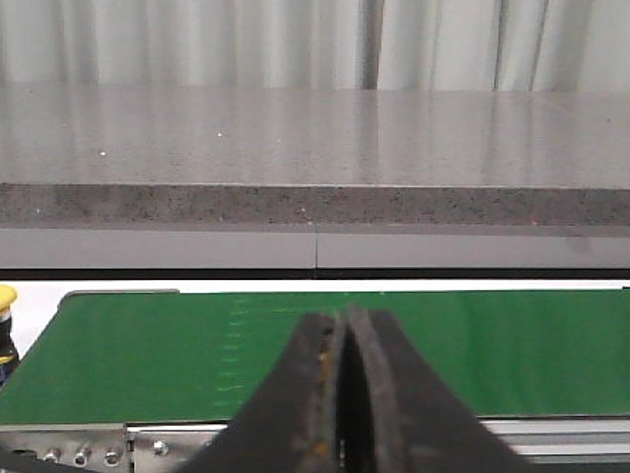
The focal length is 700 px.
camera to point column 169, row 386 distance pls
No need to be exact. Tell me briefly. That's 39 cm.
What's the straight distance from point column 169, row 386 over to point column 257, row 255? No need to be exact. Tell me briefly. I get 30 cm.
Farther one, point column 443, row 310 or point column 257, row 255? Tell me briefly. Point column 257, row 255 is deeper.
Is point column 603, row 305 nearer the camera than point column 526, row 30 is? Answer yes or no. yes
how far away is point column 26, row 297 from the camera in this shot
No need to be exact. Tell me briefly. Depth: 65 cm.
